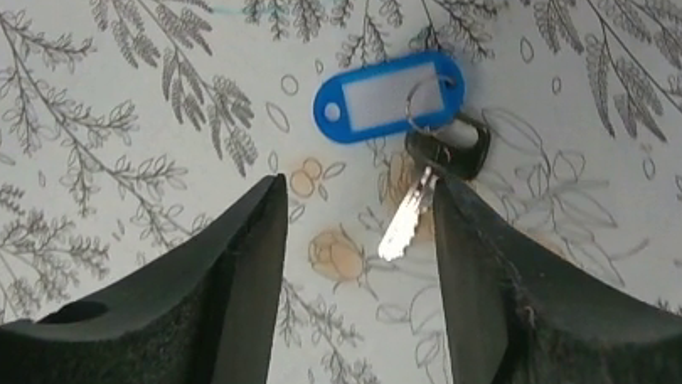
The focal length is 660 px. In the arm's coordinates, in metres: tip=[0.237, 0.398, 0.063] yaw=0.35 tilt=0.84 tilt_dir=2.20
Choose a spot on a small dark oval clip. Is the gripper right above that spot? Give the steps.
Small dark oval clip: at (450, 159)
Going straight down, the gripper lands at: (415, 155)
Offset right in the image ≈ 0.010 m
Offset up in the image ≈ -0.001 m
Image right, in the arm's axes = (cos(yaw), sin(yaw)) = (cos(0.35), sin(0.35)) = (0.939, 0.343)
Image up, in the arm's axes = (-sin(yaw), cos(yaw)) = (-0.343, 0.939)
Move = offset right * image right + offset up * image up = 0.010 * (0.939, 0.343) + (-0.001) * (-0.343, 0.939) = (0.010, 0.002) m
Goal = tip + move = (0.237, 0.398) + (0.010, 0.002) = (0.247, 0.400) m
Distance to move = sqrt(0.010^2 + 0.002^2) = 0.010 m
Lined up (within 0.02 m)? 0.010 < 0.02, so yes
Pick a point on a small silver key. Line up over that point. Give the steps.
Small silver key: at (398, 238)
Going straight down, the gripper lands at: (415, 155)
Offset right in the image ≈ -0.006 m
Offset up in the image ≈ -0.026 m
Image right, in the arm's axes = (cos(yaw), sin(yaw)) = (cos(0.35), sin(0.35)) = (0.939, 0.343)
Image up, in the arm's axes = (-sin(yaw), cos(yaw)) = (-0.343, 0.939)
Move = offset right * image right + offset up * image up = -0.006 * (0.939, 0.343) + (-0.026) * (-0.343, 0.939) = (0.003, -0.026) m
Goal = tip + move = (0.237, 0.398) + (0.003, -0.026) = (0.240, 0.372) m
Distance to move = sqrt(0.003^2 + (-0.026)^2) = 0.026 m
Lined up before the move (within 0.02 m)? 0.026 >= 0.02, so no
